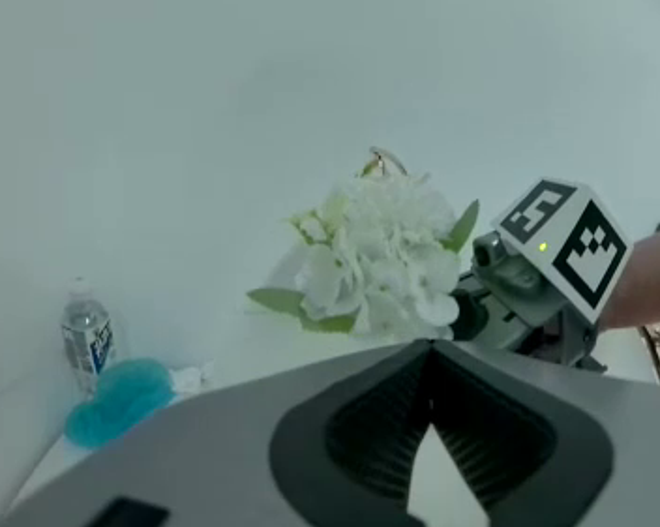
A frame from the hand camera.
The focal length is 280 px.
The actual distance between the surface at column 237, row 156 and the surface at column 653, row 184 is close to 118.1 centimetres.
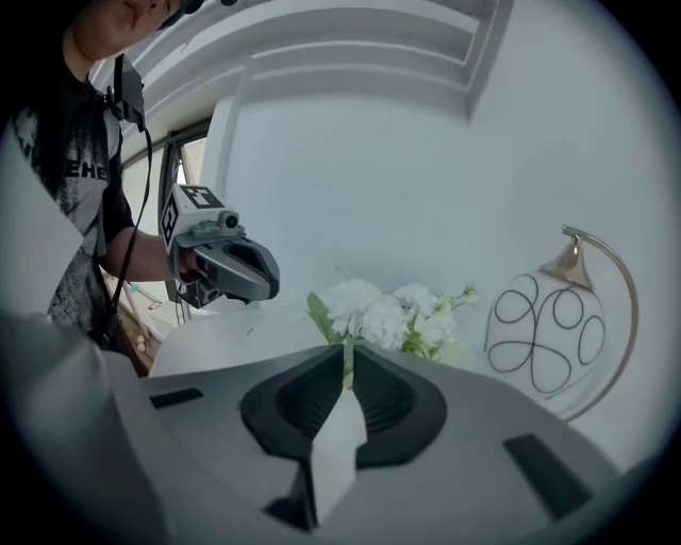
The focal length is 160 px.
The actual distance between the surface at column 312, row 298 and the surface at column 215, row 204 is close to 19.1 centimetres.
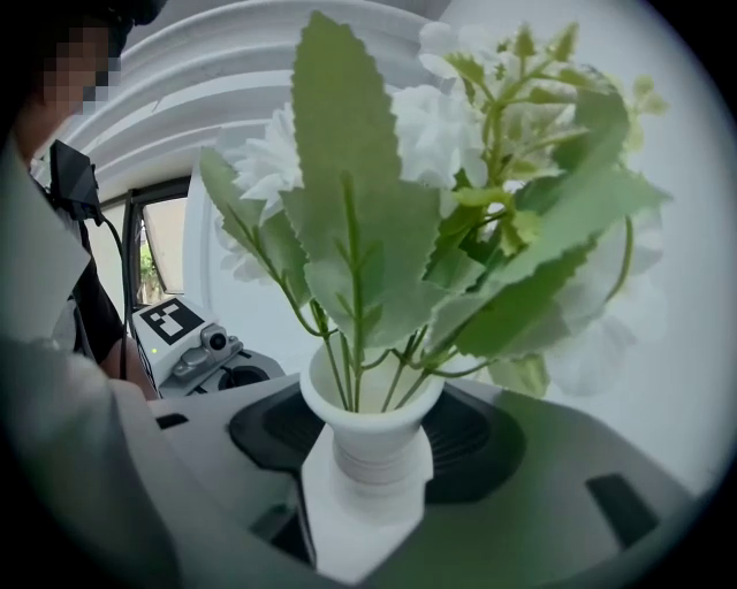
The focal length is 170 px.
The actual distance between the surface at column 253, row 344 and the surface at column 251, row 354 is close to 73.6 centimetres.
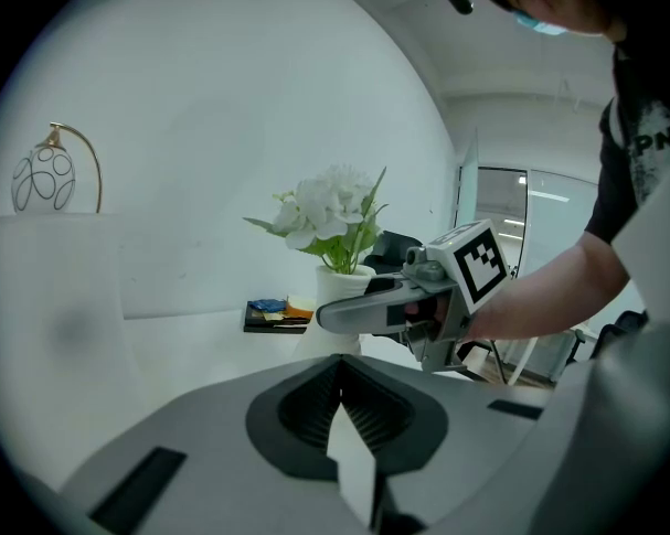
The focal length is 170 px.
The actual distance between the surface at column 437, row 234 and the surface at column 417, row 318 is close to 170.1 centimetres.
